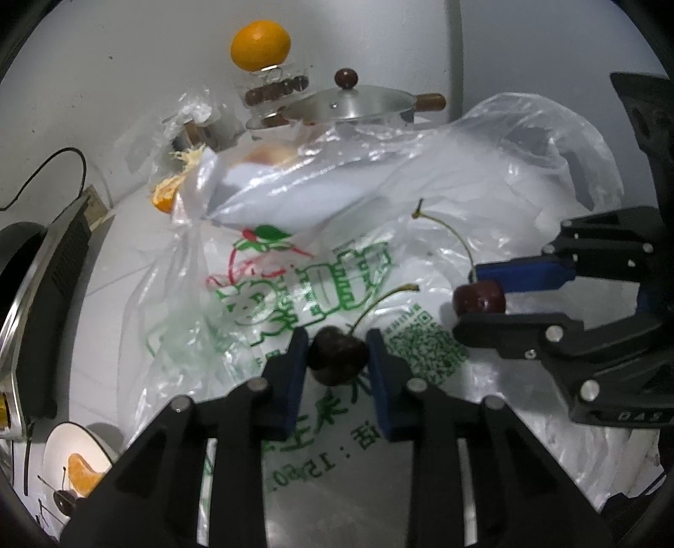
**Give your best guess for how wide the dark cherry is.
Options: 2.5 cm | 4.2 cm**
2.5 cm

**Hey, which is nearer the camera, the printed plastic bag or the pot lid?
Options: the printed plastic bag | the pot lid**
the printed plastic bag

